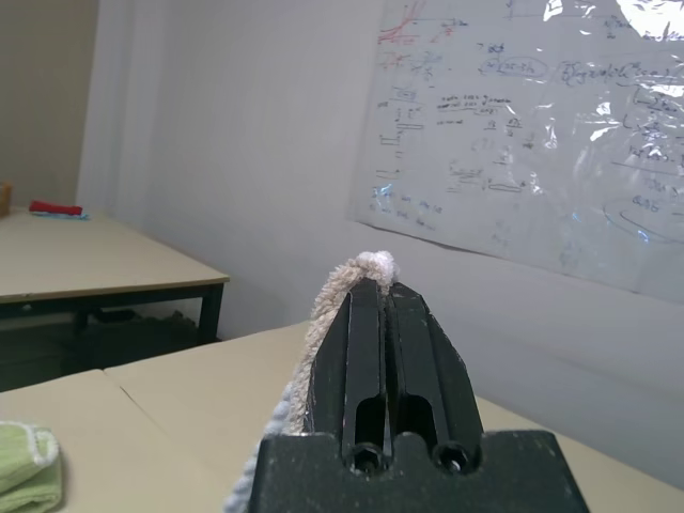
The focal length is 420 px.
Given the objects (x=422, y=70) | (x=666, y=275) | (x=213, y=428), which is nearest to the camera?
(x=213, y=428)

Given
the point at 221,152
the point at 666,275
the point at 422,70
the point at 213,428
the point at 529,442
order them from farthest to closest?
1. the point at 221,152
2. the point at 422,70
3. the point at 666,275
4. the point at 213,428
5. the point at 529,442

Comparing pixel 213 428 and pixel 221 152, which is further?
pixel 221 152

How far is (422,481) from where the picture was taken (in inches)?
2.37

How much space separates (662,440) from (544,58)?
1093mm

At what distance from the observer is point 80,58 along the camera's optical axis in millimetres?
2137

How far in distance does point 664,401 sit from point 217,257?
179.9 centimetres

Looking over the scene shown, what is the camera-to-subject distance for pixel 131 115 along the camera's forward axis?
2318mm

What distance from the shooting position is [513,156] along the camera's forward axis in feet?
4.187

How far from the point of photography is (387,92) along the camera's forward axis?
1.513m

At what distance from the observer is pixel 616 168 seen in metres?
1.126

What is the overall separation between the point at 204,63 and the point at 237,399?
1.859 metres

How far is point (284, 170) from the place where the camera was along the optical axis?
1815 mm

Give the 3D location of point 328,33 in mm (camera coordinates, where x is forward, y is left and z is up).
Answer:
(1651, 31, 890)

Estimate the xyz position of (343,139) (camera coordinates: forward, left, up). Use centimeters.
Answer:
(163.3, -2.8, 46.2)

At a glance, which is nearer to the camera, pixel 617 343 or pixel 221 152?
pixel 617 343

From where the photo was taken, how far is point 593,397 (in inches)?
46.27

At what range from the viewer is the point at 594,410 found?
3.853ft

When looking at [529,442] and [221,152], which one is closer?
[529,442]

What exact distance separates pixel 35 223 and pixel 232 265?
0.810m

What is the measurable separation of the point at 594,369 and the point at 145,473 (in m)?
1.157

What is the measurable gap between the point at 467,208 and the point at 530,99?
368 mm

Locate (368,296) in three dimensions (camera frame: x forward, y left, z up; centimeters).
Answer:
(11.1, -0.8, -1.0)
